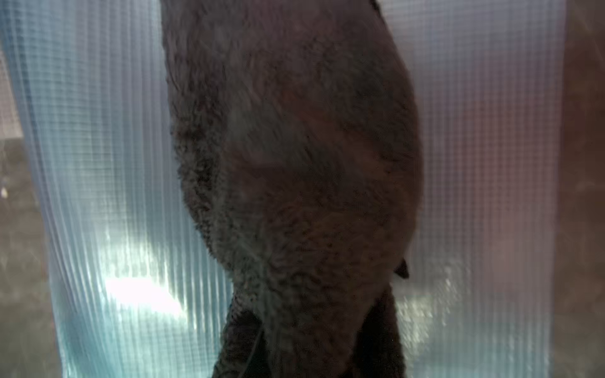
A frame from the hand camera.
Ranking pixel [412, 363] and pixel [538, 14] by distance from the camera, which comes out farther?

Pixel [412, 363]

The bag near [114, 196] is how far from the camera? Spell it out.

Ten centimetres

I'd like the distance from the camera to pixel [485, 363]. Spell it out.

Nine centimetres

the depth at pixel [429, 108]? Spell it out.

Nine centimetres

